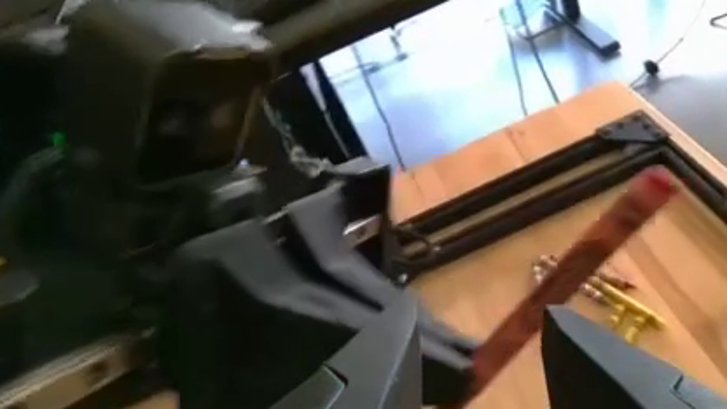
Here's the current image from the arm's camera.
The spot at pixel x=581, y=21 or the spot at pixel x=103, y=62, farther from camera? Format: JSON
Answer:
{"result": "spot at pixel x=581, y=21"}
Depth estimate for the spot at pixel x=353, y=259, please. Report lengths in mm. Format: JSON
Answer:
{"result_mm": 181}
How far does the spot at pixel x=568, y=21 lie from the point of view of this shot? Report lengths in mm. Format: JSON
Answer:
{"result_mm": 2547}
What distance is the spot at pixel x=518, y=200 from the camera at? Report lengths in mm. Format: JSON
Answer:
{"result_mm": 633}
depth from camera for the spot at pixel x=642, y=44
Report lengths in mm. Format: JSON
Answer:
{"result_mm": 2206}
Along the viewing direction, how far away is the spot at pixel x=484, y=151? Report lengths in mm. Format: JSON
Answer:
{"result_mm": 724}
